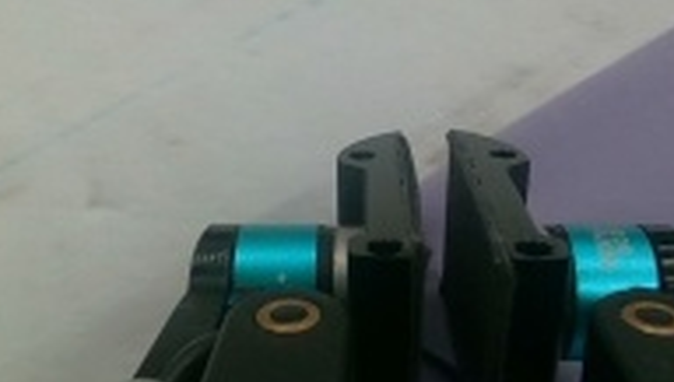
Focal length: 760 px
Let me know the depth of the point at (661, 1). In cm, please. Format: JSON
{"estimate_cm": 15.0}
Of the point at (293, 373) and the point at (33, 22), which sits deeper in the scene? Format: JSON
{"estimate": "point at (33, 22)"}
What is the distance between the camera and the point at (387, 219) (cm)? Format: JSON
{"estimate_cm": 8.4}
